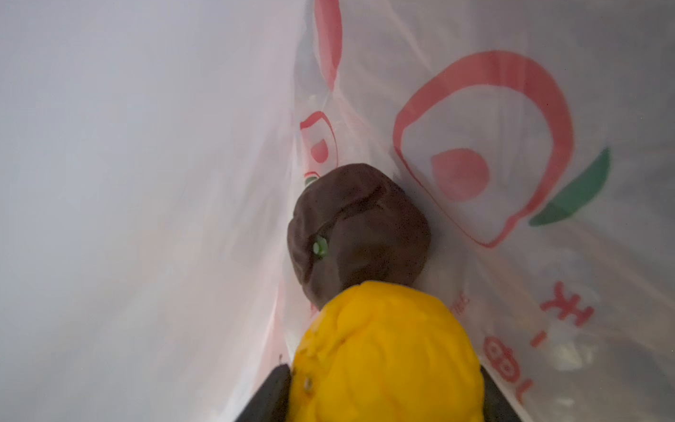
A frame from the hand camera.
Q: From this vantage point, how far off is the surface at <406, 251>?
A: 120 mm.
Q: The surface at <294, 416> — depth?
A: 79 mm.
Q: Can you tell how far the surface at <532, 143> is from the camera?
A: 87 mm.
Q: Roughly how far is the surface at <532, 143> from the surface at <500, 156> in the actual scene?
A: 11 mm.
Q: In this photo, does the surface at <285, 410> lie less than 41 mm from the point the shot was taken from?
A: No.
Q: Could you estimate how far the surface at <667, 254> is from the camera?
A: 67 mm.
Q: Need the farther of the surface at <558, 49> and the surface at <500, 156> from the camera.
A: The surface at <500, 156>.
